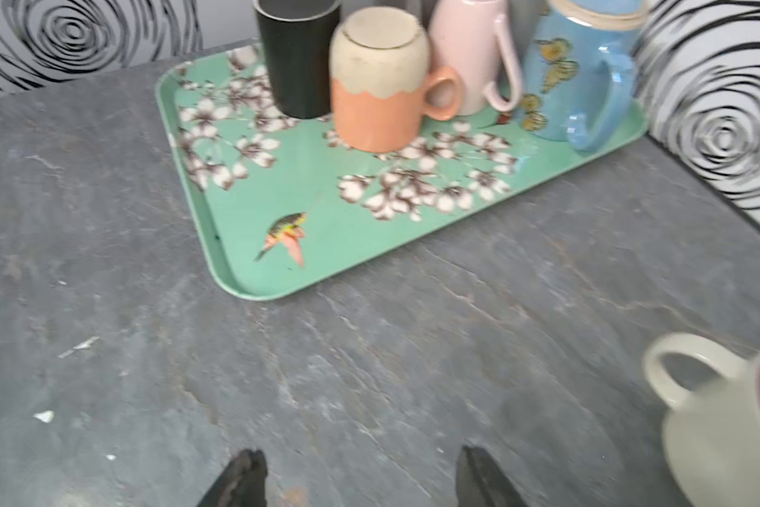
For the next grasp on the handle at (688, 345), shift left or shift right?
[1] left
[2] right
[2]

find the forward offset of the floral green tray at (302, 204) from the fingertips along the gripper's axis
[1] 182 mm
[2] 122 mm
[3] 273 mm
[3]

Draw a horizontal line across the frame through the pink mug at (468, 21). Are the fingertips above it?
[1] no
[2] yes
[1]

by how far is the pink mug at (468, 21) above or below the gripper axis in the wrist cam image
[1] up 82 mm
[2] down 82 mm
[1]

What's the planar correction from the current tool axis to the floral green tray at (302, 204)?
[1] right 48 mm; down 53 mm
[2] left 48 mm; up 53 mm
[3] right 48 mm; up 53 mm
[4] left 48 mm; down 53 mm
[4]

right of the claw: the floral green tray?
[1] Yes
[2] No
[2]

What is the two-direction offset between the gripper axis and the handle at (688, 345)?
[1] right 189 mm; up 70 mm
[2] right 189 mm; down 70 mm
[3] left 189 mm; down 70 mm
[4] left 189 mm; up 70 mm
[2]

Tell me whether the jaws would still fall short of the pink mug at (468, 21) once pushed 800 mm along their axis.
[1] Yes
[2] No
[2]

